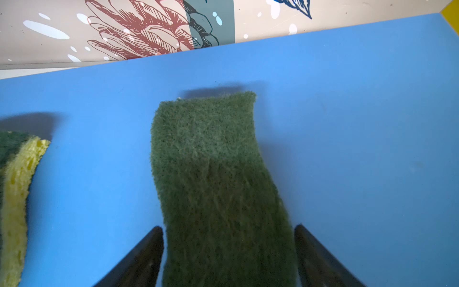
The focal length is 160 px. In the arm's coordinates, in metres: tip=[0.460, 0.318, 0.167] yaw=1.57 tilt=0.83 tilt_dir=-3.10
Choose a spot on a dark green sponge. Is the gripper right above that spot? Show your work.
Dark green sponge: pixel (230, 233)
Where the gripper would land: (227, 233)
Gap right in the picture: about 0.002 m
Gap up in the picture: about 0.002 m
Picture right, in the arm's axes = (cos(yaw), sin(yaw)) = (cos(1.57), sin(1.57)) = (0.001, 1.000)
Picture up, in the arm's axes = (-sin(yaw), cos(yaw)) = (-1.000, 0.001)
Move = gap right * picture right + gap up * picture up = 0.002 * (0.001, 1.000) + 0.002 * (-1.000, 0.001) = (-0.002, 0.002) m
Goal = tip + move = (0.460, 0.318) + (-0.002, 0.002) = (0.458, 0.320) m
Length of the move = sqrt((-0.002)^2 + 0.002^2) = 0.003 m
Lined up (within 0.02 m)? 0.003 < 0.02, so yes
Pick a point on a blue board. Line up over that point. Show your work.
Blue board: pixel (357, 90)
Where the gripper would land: (227, 233)
Gap right in the picture: about 0.106 m
Gap up in the picture: about 0.095 m
Picture right, in the arm's axes = (cos(yaw), sin(yaw)) = (cos(1.57), sin(1.57)) = (0.001, 1.000)
Picture up, in the arm's axes = (-sin(yaw), cos(yaw)) = (-1.000, 0.001)
Move = gap right * picture right + gap up * picture up = 0.106 * (0.001, 1.000) + 0.095 * (-1.000, 0.001) = (-0.095, 0.106) m
Goal = tip + move = (0.460, 0.318) + (-0.095, 0.106) = (0.365, 0.424) m
Length of the move = sqrt((-0.095)^2 + 0.106^2) = 0.142 m
Lined up to begin with (within 0.02 m)? 0.142 >= 0.02, so no
